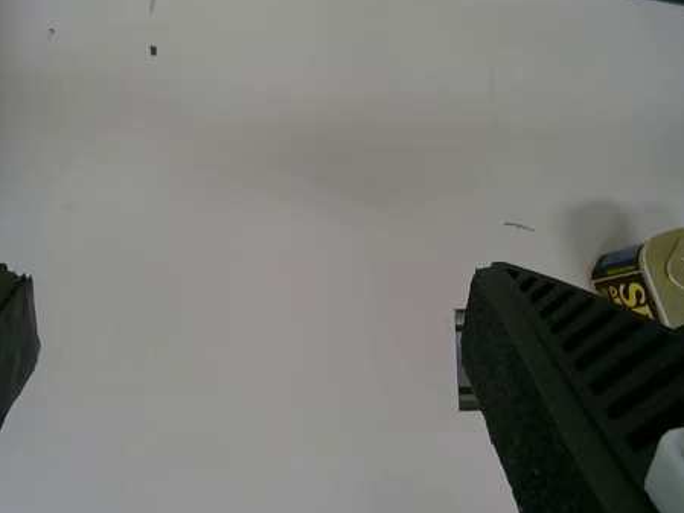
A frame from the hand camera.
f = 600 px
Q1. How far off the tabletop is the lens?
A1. 0.333 m.

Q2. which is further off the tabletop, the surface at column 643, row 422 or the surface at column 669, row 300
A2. The surface at column 643, row 422.

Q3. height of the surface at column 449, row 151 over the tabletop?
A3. 0.000 m.

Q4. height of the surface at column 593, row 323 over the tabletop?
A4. 0.253 m.

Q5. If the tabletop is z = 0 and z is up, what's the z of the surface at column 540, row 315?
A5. 0.247 m.

